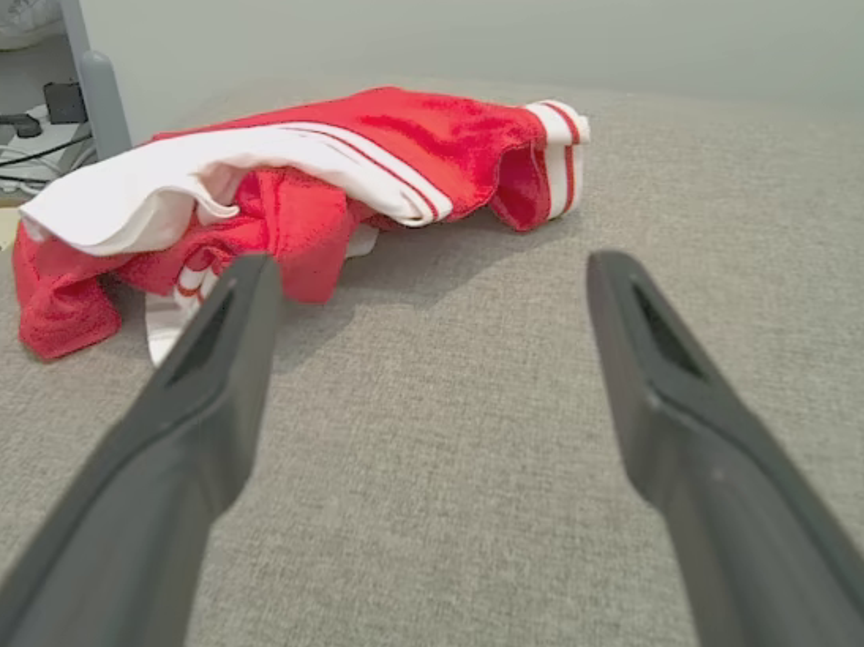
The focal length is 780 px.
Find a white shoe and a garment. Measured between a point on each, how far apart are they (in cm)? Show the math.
White shoe: pixel (26, 24), depth ~ 159.6 cm
Garment: pixel (285, 182), depth ~ 25.8 cm
Offset across the image ~ 92.0 cm
Depth offset = 159.6 - 25.8 = 133.8 cm
Distance = sqrt(offset across the image**2 + depth offset**2) = sqrt(92.0**2 + 133.8**2) = 162.4 cm
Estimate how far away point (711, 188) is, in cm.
35.6
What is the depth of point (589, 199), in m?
0.349
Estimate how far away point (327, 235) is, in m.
0.254
